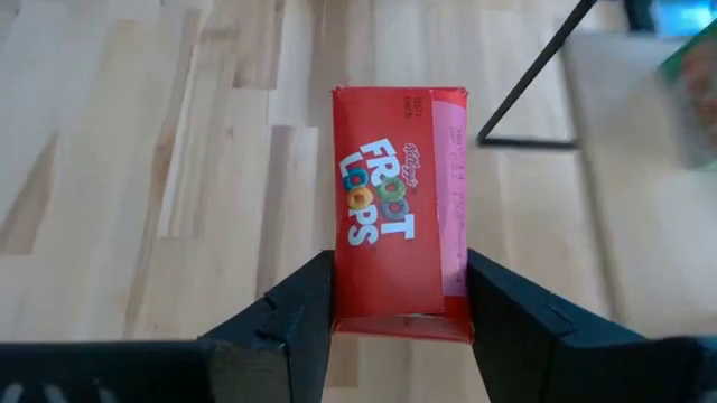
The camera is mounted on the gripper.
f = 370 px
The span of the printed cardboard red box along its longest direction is 68 millimetres.
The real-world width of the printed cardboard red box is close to 34 millimetres.
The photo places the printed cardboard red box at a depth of 102 millimetres.
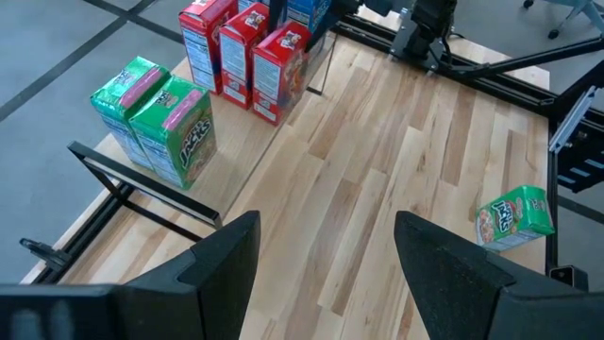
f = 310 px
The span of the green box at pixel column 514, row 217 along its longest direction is 125 millimetres.
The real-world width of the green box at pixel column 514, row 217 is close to 81 millimetres.
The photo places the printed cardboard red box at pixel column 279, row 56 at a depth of 348 millimetres.
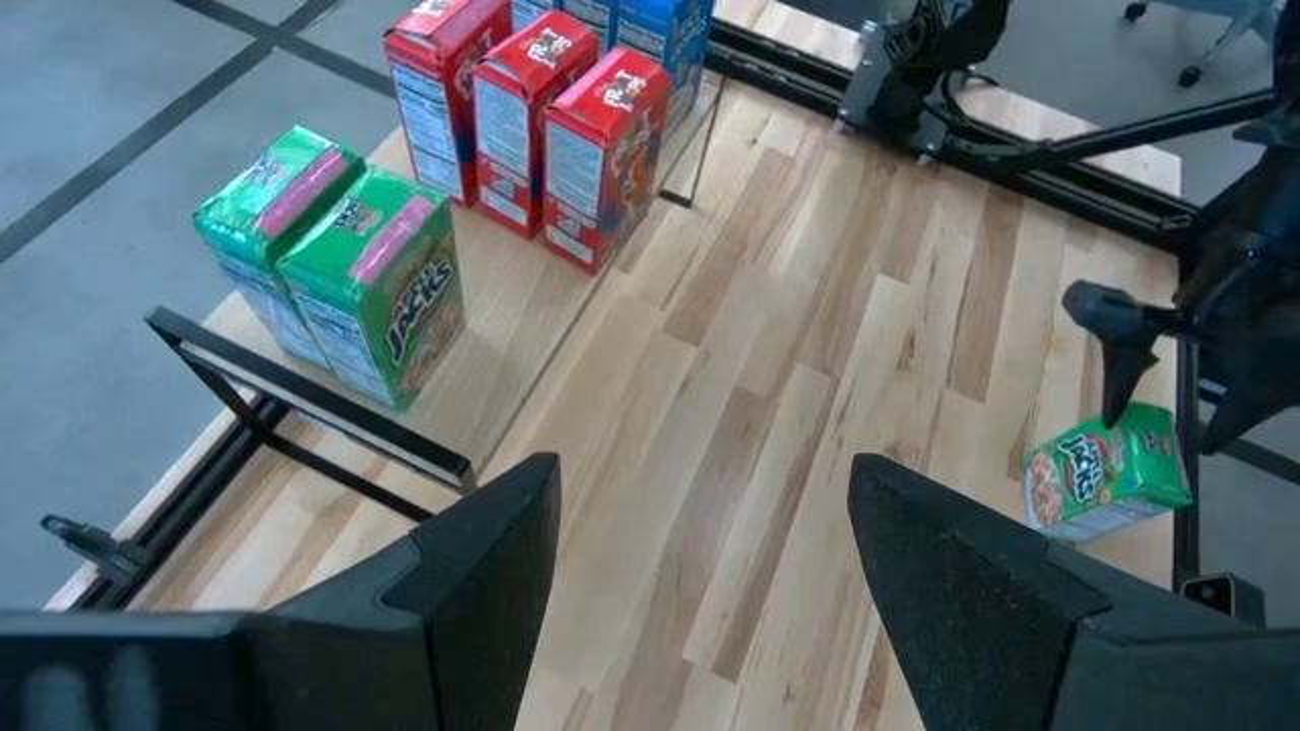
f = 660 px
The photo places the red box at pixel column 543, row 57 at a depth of 363 millimetres.
